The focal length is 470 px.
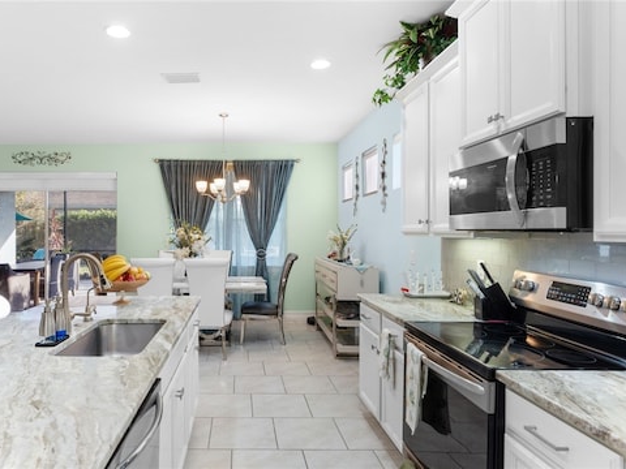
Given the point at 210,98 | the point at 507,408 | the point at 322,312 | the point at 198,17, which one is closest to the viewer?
the point at 507,408

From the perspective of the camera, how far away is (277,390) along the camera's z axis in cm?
384

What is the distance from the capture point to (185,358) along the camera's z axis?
238 centimetres

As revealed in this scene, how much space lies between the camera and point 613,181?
1.44 metres

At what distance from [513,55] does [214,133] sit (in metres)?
4.92

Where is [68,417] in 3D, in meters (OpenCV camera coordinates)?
(-0.57, 0.43, 1.08)

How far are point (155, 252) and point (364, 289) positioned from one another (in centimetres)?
356

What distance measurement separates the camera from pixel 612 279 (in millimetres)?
1744

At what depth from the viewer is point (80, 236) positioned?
6.92m

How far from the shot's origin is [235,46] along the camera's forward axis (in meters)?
3.34

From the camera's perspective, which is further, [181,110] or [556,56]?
[181,110]

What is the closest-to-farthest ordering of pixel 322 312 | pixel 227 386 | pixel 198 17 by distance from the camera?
pixel 198 17 < pixel 227 386 < pixel 322 312

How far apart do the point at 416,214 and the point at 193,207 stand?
179 inches

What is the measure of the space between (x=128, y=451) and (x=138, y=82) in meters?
3.68

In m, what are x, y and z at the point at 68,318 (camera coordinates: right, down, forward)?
(-0.99, 0.34, 1.88)

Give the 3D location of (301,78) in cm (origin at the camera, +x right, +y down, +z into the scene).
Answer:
(-10, -135, 405)

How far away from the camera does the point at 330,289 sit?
5.24m

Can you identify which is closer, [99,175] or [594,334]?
[594,334]

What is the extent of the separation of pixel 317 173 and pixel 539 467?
596 centimetres

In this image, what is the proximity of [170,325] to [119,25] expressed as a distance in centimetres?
202

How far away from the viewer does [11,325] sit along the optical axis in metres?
2.08

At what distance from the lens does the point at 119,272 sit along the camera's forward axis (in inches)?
101

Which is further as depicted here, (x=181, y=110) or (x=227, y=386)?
(x=181, y=110)
